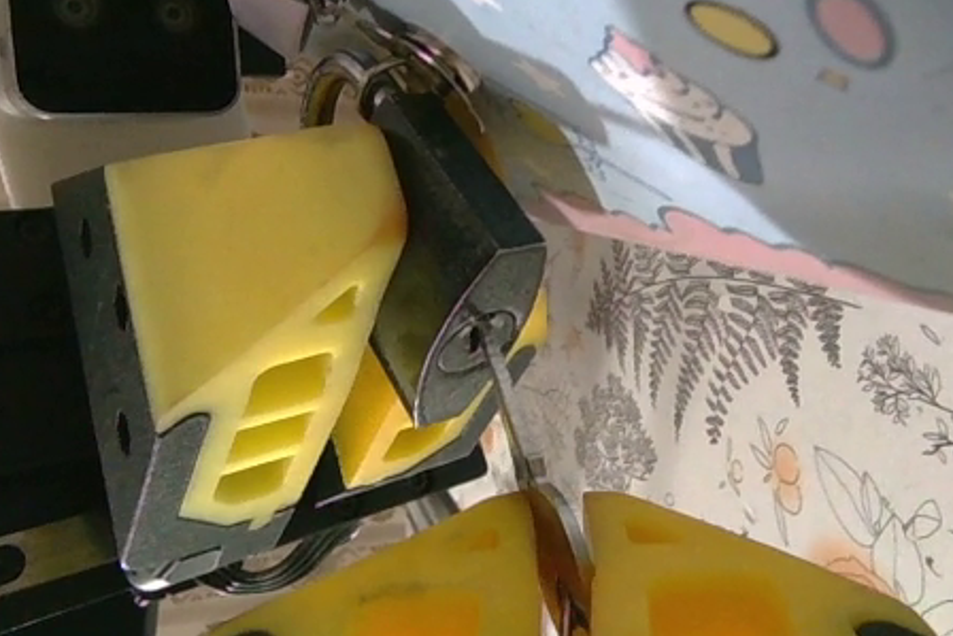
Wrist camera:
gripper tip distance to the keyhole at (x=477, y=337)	25 mm
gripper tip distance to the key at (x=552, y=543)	13 mm
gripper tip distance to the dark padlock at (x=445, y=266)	33 mm
